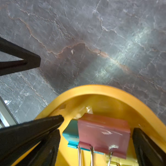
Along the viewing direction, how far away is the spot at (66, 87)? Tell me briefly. 0.144 m.
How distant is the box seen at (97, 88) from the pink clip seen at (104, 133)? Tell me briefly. My estimate is 0.054 m.
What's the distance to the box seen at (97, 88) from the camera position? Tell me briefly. 0.062 m, roughly.
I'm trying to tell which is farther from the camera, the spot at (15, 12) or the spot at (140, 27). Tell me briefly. The spot at (15, 12), it's more distant.
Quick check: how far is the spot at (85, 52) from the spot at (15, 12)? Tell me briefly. Straight line: 0.141 m.
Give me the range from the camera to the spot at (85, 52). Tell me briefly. That's 0.132 m.
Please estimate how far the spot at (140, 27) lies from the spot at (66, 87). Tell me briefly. About 0.124 m.
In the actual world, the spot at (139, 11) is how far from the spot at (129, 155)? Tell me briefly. It's about 0.158 m.
